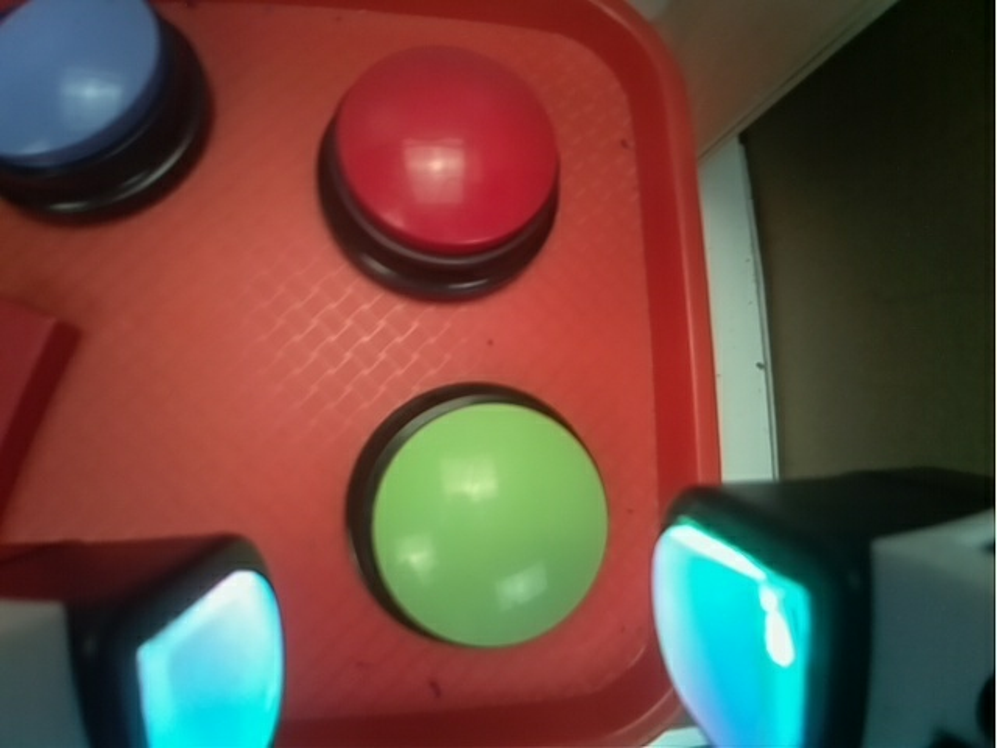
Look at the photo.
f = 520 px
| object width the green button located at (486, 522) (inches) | 2.7 |
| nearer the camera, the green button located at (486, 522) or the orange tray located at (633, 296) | green button |
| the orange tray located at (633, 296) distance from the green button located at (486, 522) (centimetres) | 10.7 |
